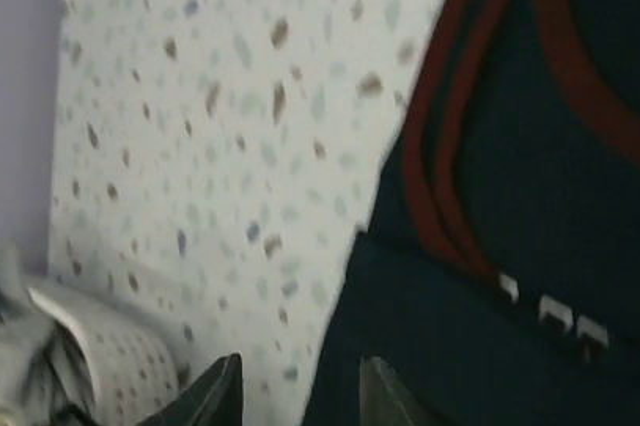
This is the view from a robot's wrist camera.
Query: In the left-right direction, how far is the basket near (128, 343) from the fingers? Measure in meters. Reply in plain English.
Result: About 0.135 meters left.
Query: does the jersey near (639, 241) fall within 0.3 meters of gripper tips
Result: yes
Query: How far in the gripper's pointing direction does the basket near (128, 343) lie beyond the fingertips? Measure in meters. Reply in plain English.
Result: 0.195 meters or so.
